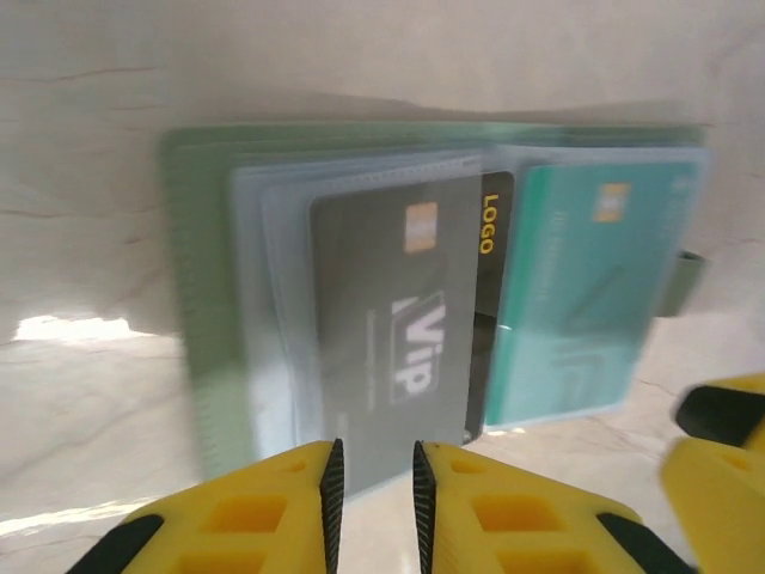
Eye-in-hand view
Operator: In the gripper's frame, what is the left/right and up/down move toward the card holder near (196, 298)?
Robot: Left by 4.2 cm, up by 2.3 cm.
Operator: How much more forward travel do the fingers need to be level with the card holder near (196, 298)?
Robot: 2.8 cm.
